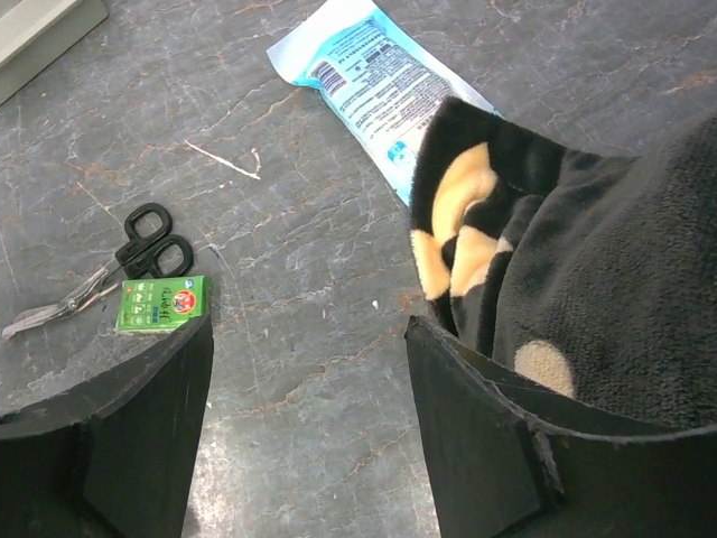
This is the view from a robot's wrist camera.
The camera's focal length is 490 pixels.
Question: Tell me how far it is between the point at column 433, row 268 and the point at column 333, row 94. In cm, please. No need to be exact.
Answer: 14 cm

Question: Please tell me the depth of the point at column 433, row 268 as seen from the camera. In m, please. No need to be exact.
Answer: 0.30 m

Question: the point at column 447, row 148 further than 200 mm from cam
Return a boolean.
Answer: True

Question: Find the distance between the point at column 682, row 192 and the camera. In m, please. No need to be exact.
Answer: 0.13 m

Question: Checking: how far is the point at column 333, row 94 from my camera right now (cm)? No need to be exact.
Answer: 33 cm

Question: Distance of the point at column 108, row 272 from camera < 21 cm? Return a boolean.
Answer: False

